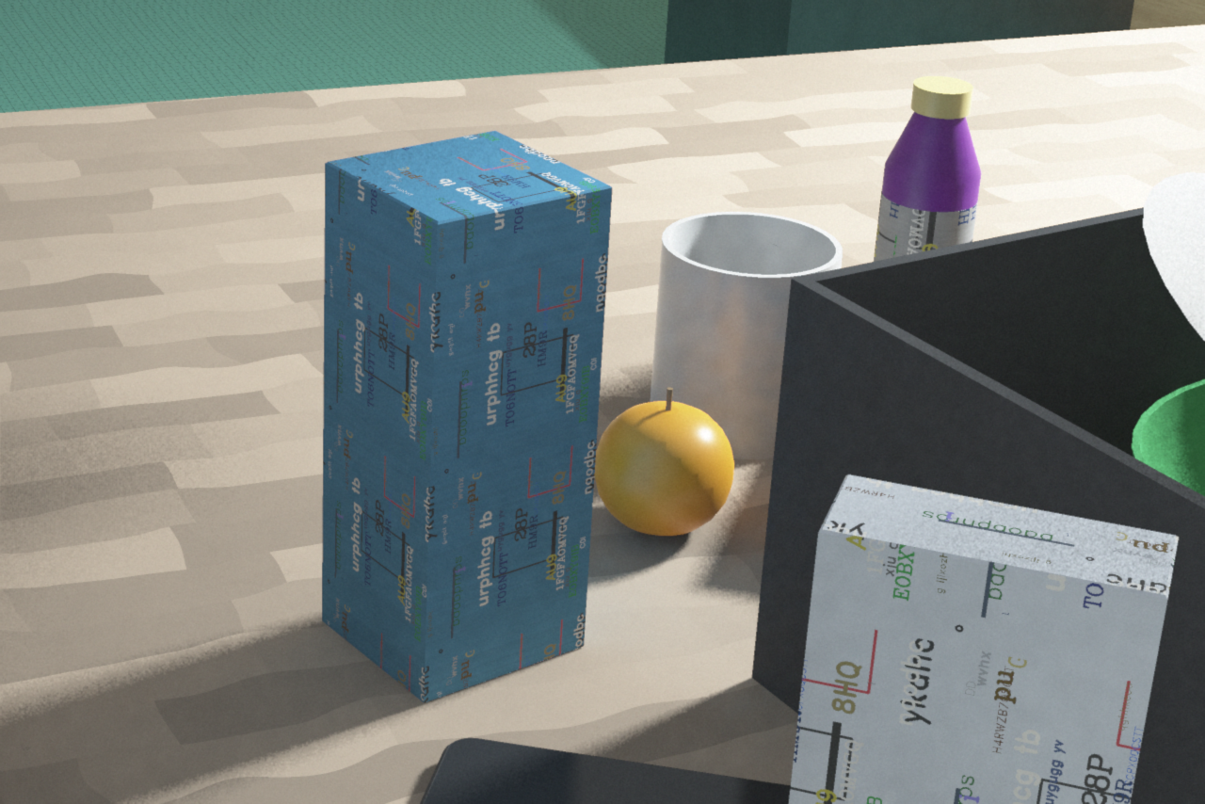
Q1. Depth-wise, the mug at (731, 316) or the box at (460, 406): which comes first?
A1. The box sits closer.

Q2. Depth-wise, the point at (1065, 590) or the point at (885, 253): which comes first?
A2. The point at (1065, 590) sits closer.

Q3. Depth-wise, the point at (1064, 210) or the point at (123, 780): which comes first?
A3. The point at (123, 780) sits closer.

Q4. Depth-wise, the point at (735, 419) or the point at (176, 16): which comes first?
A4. The point at (735, 419) sits closer.

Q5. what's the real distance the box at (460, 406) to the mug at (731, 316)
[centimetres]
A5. Around 25.3 centimetres.

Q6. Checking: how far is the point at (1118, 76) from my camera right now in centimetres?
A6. 170.9 centimetres from the camera.

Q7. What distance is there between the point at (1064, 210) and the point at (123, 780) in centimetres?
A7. Just about 80.6 centimetres.

